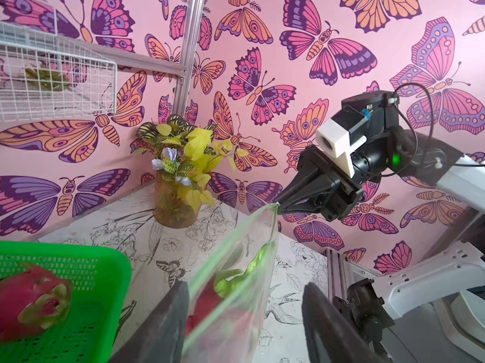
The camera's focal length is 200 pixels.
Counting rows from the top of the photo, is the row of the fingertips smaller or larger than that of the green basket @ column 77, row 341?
smaller
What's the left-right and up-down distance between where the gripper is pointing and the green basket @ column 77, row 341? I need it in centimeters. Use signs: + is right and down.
[-28.7, +30.2]
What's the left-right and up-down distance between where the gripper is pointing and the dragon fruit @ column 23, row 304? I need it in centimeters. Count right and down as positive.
[-32.5, +20.1]
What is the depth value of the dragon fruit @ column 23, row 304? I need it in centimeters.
29.6
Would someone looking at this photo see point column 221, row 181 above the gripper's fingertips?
yes
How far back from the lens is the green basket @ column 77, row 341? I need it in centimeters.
34.7
